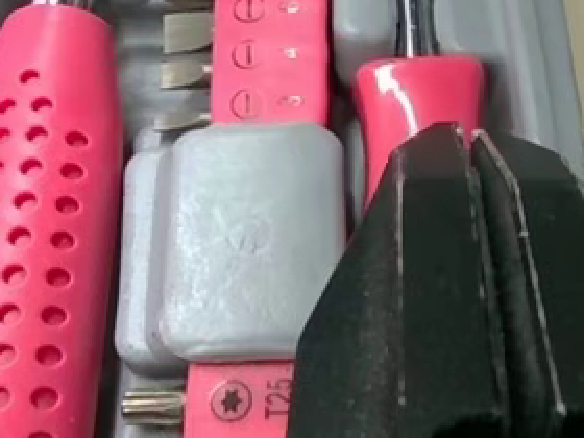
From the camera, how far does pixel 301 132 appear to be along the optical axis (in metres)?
0.105

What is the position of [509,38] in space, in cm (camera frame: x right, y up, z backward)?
(3.0, 2.5, -10.8)

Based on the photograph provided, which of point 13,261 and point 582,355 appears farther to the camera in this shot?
point 13,261

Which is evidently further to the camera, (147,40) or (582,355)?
(147,40)

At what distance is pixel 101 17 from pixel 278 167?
41 mm

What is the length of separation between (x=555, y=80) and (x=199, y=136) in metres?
0.047

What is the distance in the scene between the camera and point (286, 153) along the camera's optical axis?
104 mm

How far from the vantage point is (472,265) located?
6.4 centimetres

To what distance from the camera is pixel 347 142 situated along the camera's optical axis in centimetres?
11.1

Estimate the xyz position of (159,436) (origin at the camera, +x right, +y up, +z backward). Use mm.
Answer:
(-15, -25, -99)

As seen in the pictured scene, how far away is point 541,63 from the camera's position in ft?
0.348

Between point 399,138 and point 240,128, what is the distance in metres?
0.020

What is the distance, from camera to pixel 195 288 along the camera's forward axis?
0.096 meters

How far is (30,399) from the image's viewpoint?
3.76 inches

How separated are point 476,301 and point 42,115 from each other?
0.068 meters

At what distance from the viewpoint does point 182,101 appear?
0.118 metres

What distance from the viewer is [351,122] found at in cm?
11.3

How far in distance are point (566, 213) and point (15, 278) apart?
0.214 feet

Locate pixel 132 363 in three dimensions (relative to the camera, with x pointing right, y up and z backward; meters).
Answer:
(-0.018, -0.016, -0.099)
